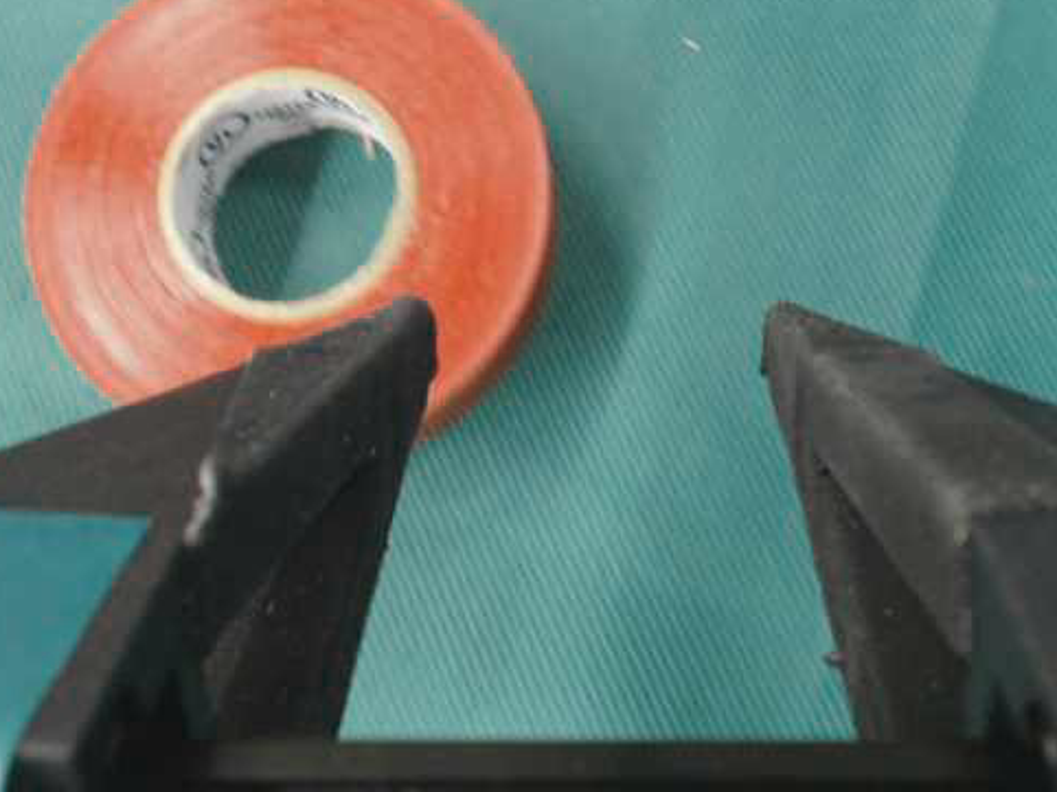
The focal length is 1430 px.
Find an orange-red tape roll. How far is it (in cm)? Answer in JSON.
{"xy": [259, 47], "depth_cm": 20.1}
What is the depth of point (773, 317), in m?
0.153
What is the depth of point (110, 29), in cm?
19.8
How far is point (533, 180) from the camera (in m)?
0.198
